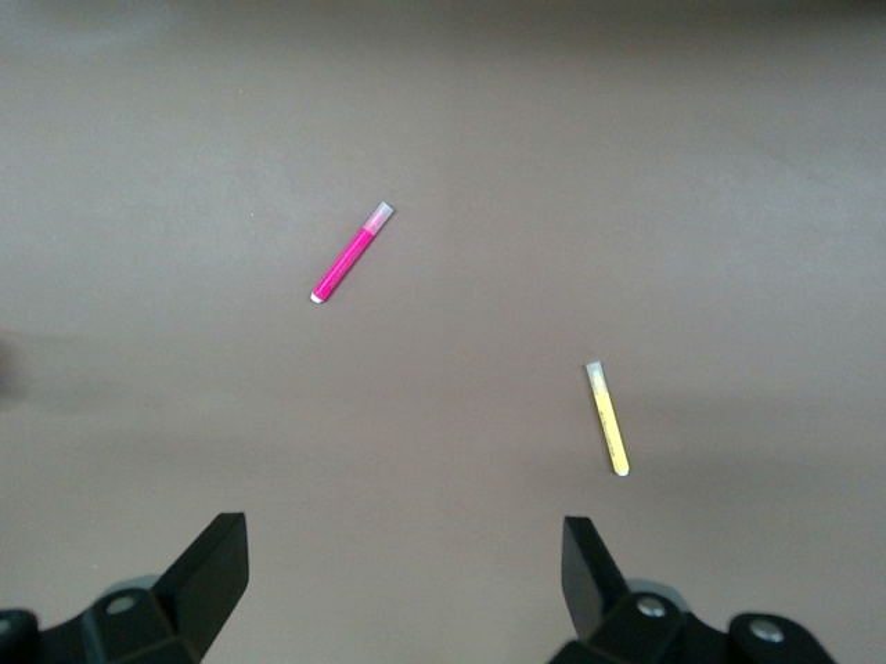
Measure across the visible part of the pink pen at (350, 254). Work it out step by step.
True size ≈ 13.1 cm
Edge pixels: (315, 301), (388, 205)
Size in the image = sqrt((388 - 315)^2 + (301 - 205)^2) = 121 px
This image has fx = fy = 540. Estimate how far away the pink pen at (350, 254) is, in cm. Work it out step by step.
Distance from the camera = focal length * true size / size in the image = 540 * 13.1 / 121 = 58.5 cm
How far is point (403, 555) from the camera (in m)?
0.62
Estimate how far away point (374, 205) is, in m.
0.58
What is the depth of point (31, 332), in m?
0.62
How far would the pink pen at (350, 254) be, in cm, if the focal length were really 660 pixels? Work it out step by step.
Distance from the camera = focal length * true size / size in the image = 660 * 13.1 / 121 = 71.5 cm
